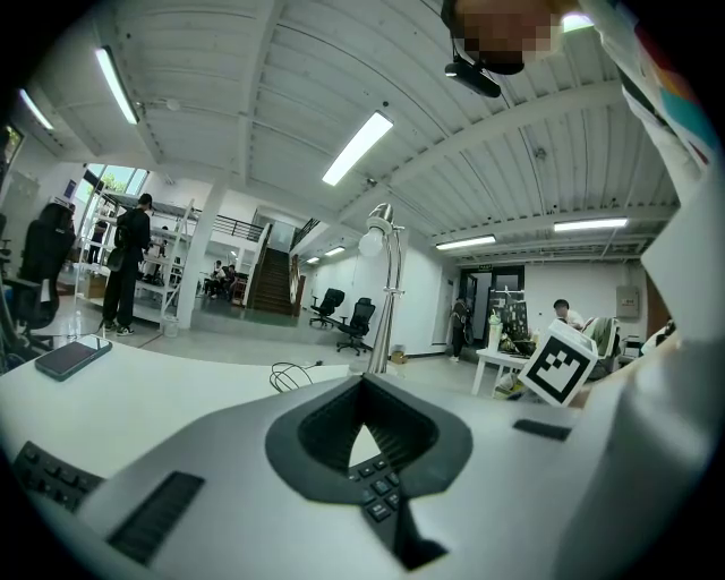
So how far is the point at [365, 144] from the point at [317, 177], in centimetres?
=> 149.0
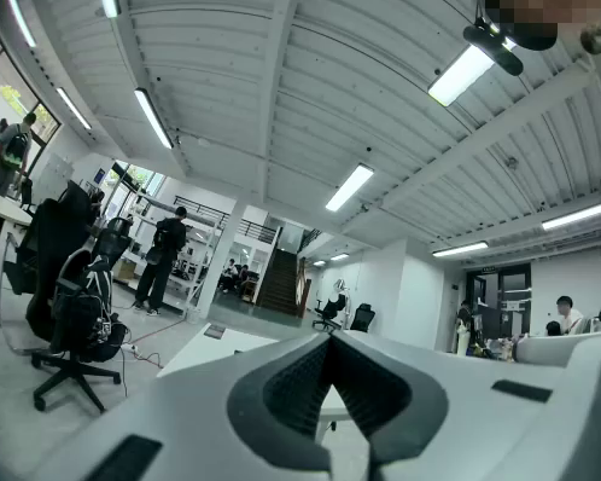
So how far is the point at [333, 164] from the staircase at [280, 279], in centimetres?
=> 387.9
